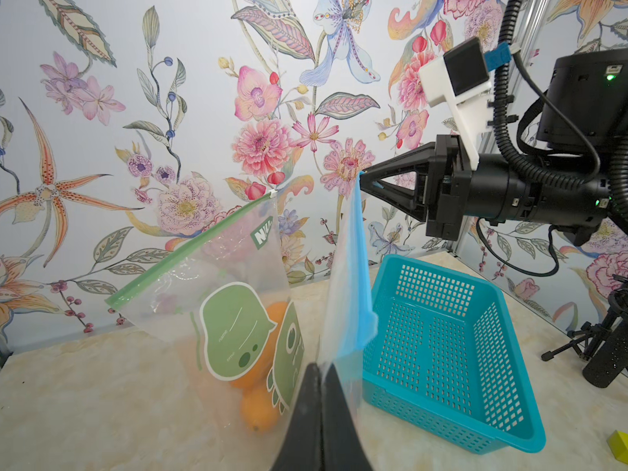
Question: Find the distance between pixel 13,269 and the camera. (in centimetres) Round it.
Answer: It's about 46 centimetres away.

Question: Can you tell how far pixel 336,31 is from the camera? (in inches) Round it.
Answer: I'd say 20 inches.

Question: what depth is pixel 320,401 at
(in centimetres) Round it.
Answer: 8 centimetres.

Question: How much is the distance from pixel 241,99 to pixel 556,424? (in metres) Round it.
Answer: That's roughly 0.77 metres.

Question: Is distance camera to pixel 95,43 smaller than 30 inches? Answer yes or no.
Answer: Yes

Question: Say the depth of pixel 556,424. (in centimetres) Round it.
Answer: I'd estimate 45 centimetres.

